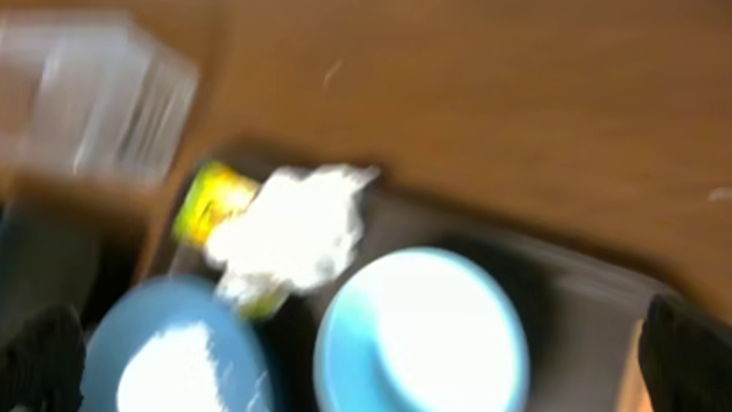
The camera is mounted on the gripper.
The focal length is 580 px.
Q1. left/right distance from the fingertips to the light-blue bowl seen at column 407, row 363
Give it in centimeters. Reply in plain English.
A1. Taken left-right from the claw, the light-blue bowl seen at column 407, row 363 is located 3.6 centimeters right.

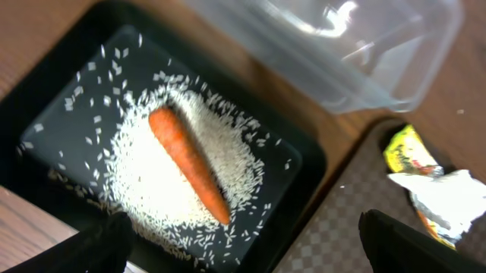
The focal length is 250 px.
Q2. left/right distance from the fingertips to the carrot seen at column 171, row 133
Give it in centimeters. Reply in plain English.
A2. Taken left-right from the claw, the carrot seen at column 171, row 133 is located 6.8 centimeters left.

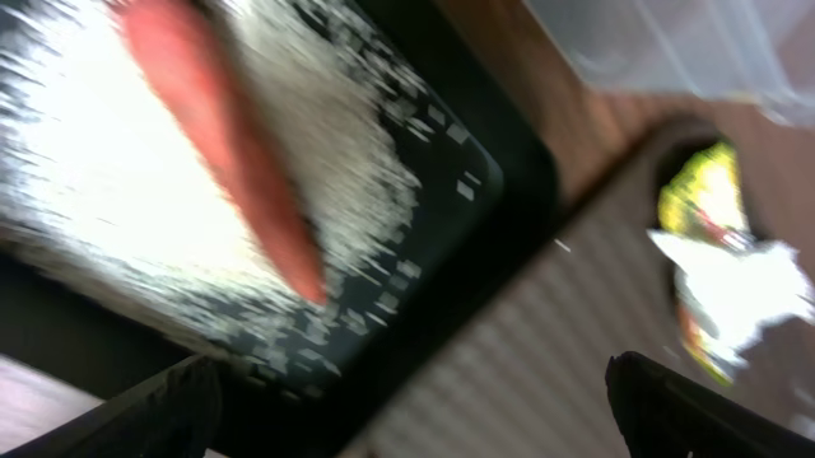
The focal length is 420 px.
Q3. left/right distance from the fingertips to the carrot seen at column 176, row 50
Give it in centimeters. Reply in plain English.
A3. Taken left-right from the claw, the carrot seen at column 176, row 50 is located 7.6 centimeters left.

